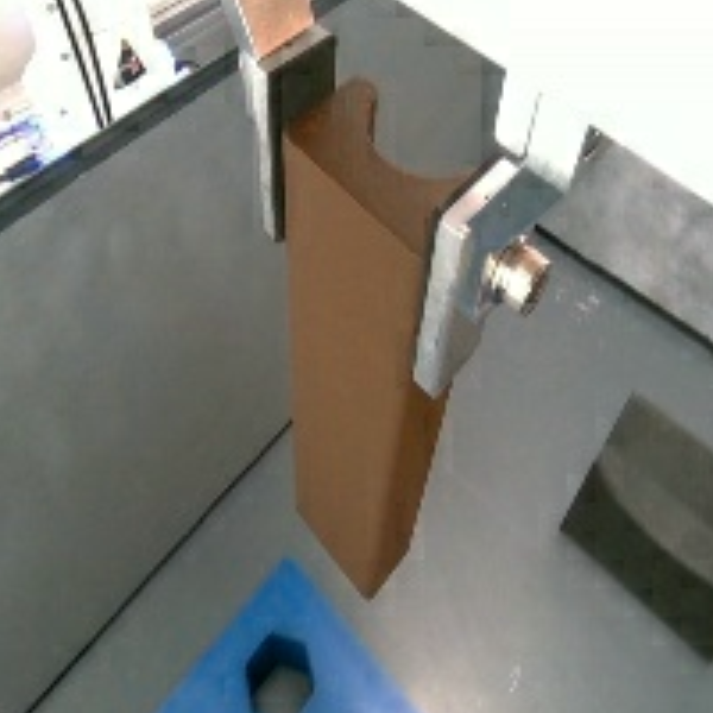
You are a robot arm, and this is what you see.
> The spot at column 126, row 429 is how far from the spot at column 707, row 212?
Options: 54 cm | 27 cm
54 cm
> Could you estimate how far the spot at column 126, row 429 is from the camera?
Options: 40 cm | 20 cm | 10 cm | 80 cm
40 cm
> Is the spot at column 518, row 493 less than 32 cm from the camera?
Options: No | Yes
No
